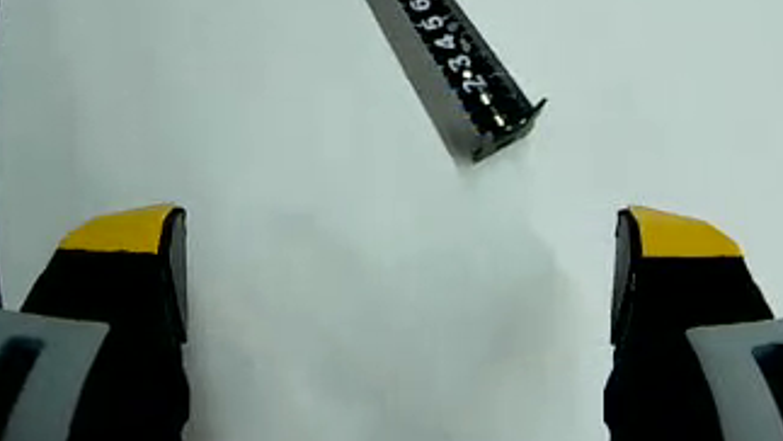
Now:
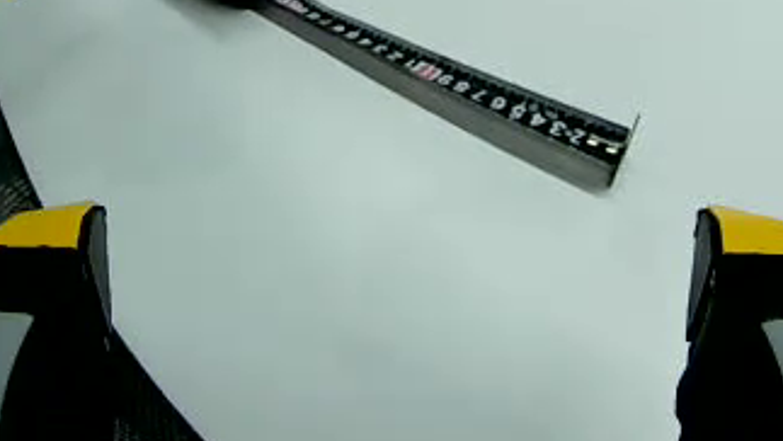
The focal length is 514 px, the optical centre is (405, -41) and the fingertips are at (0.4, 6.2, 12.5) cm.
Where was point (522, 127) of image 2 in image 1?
[424, 42]
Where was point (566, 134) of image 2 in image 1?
[462, 74]
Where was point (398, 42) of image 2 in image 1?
out of view
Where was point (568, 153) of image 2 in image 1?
[451, 99]
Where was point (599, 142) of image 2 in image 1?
[492, 104]
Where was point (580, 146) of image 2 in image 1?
[467, 97]
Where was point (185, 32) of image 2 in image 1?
out of view
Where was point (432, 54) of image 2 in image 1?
out of view
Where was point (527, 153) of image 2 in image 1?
[418, 76]
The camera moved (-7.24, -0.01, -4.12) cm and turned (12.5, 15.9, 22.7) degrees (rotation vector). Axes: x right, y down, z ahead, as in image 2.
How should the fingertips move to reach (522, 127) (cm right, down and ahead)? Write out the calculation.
Same point in image 1: (424, 42)
Lens distortion: small
With the camera's turn undone = (424, 42) rotated by (-12.5, -15.9, -22.7) degrees = (336, 178)
Disparity in x = 336 - 522 = -186 px
Pixels from centre = 336 - 405 = -69 px
Depth = (focal length · move right - pixels from centre · move ahead) / disparity = (514 · (-7.24) - (-69) · (-4.12)) / (-186) = (-3721.36 - 284.28) / (-186) = -4005.64 / (-186) = 21.5 cm
Right of the camera ≈ 5.2 cm
Down from the camera ≈ 7.4 cm
Offset = (right, down, depth) - fingertips = (5.2, 7.4, 21.5) - (0.4, 6.2, 12.5) = (4.8, 1.2, 9.0) cm
Between the fingers? no
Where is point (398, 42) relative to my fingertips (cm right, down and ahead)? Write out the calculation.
Same point in image 1: out of view, so can't triangulate
Estimated depth ≈ 26.4 cm
Right of the camera = (x - centre x) · depth / focal length = (398 - 405) · 26.4 / 514 = -0.4 cm
Down from the camera = (y - centre y) · depth / focal length = (42 - (-41)) · 26.4 / 514 = 4.3 cm
Offset = (right, down, depth) - fingertips = (-0.4, 4.3, 26.4) - (0.4, 6.2, 12.5) = (-0.8, -1.9, 13.9) cm
Between the fingers? no
